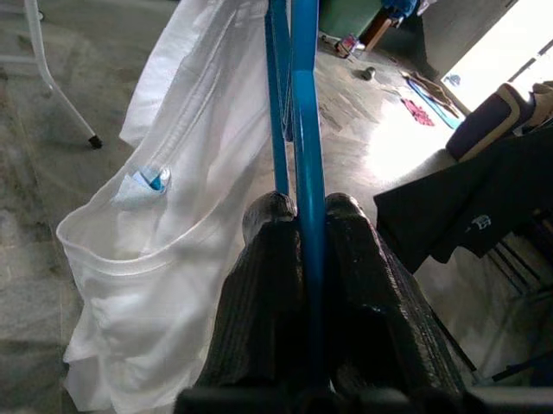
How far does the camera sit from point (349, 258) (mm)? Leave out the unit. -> 64
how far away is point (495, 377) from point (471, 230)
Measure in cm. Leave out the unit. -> 67.4
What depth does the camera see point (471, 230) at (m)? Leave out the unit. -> 0.738
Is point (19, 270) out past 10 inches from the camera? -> Yes.
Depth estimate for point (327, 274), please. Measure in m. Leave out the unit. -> 0.070
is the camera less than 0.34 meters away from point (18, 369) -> No.
